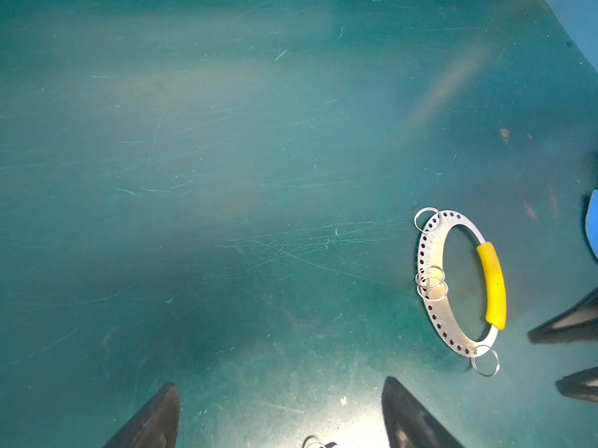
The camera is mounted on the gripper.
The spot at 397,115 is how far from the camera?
around 0.316 m
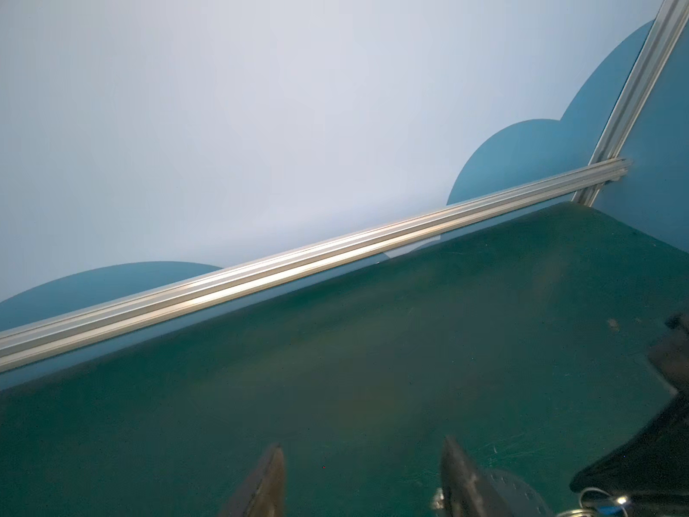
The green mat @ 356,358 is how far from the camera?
around 0.383 m
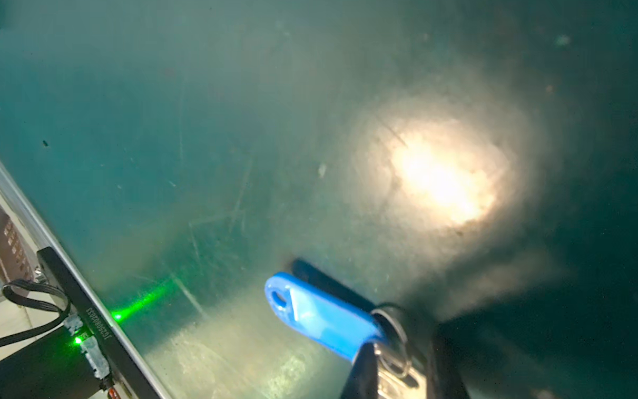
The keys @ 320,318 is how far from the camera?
around 0.119 m
